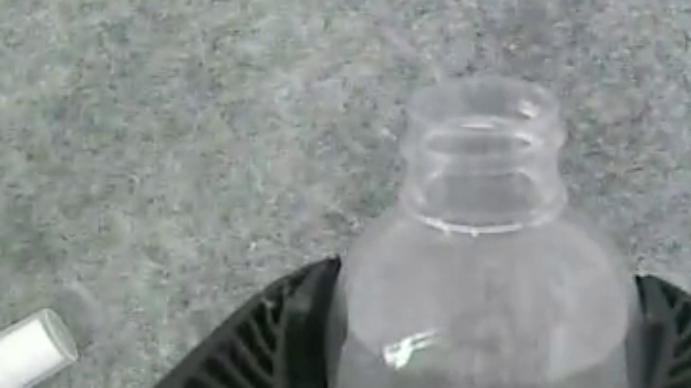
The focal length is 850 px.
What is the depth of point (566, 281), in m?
0.124
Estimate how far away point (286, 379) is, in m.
0.109
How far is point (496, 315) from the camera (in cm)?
12.1
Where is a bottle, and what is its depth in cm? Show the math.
Position in the image: (485, 318)
Opposite edges: (332, 344), (627, 344)
Apparent size = 627 - 332 = 295 px
Physical size ≈ 4.3 cm
Distance from the camera = focal length · physical size / apparent size = 850 · 4.3 / 295 = 12.4 cm
